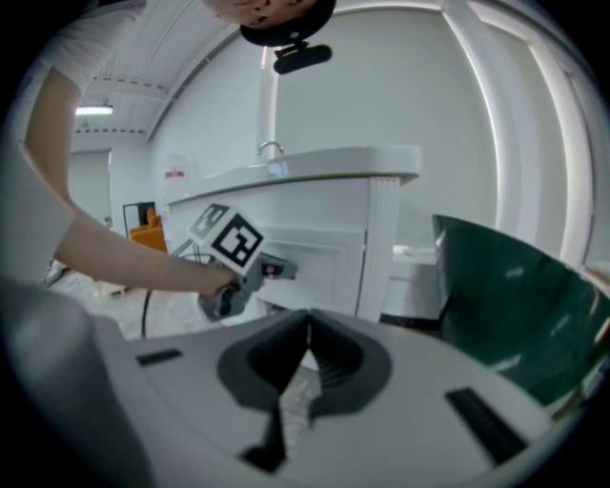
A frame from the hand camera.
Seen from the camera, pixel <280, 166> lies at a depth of 0.262 m.
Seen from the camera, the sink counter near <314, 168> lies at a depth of 0.241 m.
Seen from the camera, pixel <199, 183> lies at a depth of 0.362 m.
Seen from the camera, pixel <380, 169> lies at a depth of 0.203 m.
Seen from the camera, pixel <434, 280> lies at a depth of 0.615 m.
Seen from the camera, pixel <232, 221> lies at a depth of 0.148 m.
